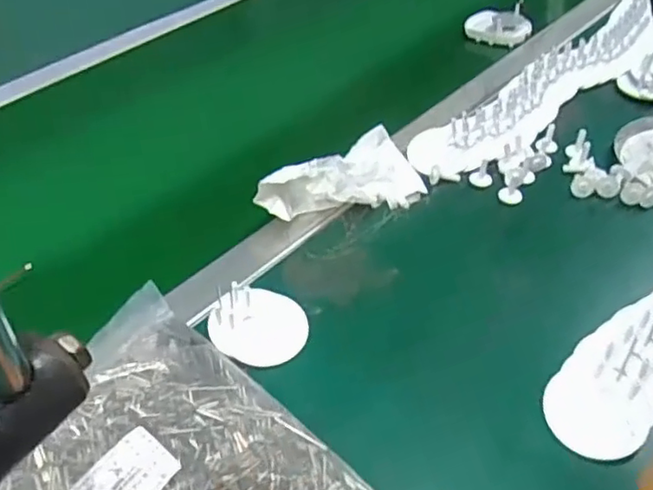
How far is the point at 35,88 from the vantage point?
0.70m

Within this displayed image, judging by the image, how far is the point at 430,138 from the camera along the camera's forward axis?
1.992ft

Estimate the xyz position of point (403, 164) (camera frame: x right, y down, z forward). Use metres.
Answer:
(0.071, -0.075, 0.579)

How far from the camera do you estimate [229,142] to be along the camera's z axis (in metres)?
0.77

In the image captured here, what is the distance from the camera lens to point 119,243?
73.3cm

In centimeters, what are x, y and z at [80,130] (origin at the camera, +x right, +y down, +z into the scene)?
(-28.5, -13.3, 72.0)

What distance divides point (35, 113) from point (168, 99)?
149 millimetres

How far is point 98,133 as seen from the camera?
0.73m

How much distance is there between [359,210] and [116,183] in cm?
33.4

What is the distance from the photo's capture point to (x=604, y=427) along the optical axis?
396 millimetres

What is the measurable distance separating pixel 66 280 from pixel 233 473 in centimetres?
41.9

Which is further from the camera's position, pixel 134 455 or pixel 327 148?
pixel 327 148

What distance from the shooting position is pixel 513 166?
23.07 inches

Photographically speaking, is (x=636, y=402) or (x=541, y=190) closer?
(x=636, y=402)

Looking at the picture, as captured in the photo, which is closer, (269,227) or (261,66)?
(269,227)

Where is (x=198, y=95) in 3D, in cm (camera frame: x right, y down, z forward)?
(-15.6, -18.3, 76.1)

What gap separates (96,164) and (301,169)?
1.071 ft

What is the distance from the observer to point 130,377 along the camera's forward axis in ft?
1.37

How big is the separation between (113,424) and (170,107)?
0.46 meters

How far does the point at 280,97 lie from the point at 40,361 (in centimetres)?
63.2

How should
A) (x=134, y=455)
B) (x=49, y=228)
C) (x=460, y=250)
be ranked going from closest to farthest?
(x=134, y=455), (x=460, y=250), (x=49, y=228)

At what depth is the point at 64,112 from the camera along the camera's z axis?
0.71 m

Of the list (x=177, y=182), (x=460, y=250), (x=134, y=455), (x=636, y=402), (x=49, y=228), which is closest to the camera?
(x=134, y=455)
